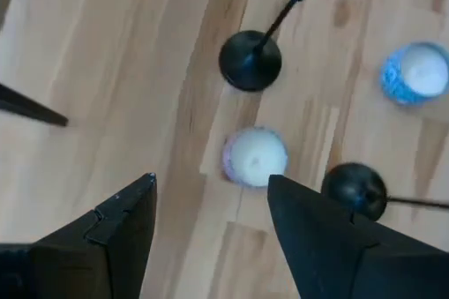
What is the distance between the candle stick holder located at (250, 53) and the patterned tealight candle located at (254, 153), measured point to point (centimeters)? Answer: 10.6
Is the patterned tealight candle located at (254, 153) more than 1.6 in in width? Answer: Yep
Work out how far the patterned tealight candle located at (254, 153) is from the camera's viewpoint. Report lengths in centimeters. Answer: 28.1
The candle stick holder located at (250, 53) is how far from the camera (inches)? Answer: 11.8
